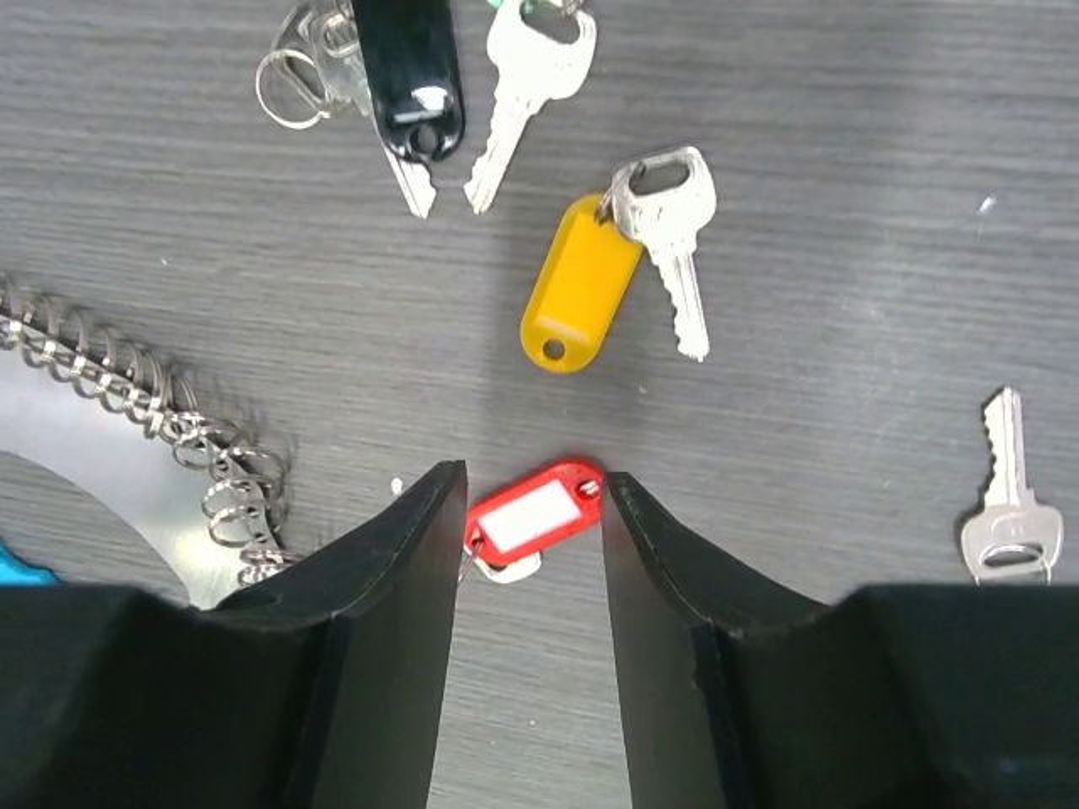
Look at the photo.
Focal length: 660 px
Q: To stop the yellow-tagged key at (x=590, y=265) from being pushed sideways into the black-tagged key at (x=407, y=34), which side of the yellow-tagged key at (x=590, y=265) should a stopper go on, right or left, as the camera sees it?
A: Left.
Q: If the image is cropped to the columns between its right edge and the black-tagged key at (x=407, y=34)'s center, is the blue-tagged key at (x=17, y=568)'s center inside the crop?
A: No.
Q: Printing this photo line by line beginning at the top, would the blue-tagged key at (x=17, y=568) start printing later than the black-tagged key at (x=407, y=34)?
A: Yes.
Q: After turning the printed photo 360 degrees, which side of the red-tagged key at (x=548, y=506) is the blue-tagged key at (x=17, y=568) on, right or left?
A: Left.
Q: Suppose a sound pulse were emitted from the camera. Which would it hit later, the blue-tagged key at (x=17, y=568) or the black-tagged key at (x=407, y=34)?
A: The blue-tagged key.
